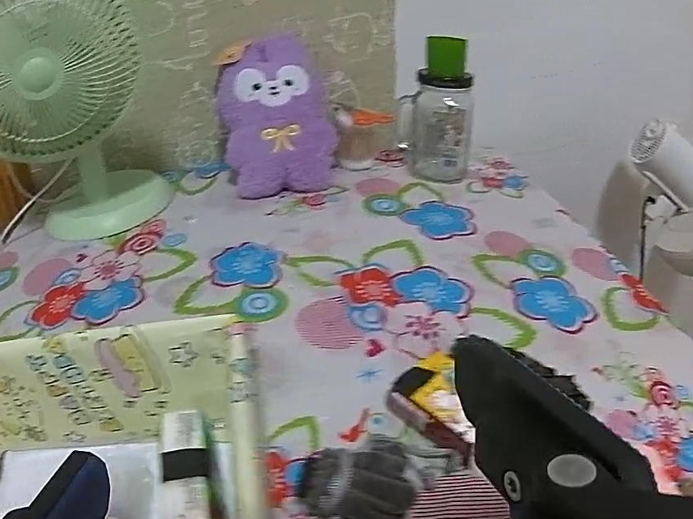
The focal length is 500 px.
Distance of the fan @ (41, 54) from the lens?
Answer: around 37.4 cm
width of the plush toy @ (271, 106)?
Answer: around 12.9 cm
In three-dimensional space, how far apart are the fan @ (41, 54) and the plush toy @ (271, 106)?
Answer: around 27.8 cm
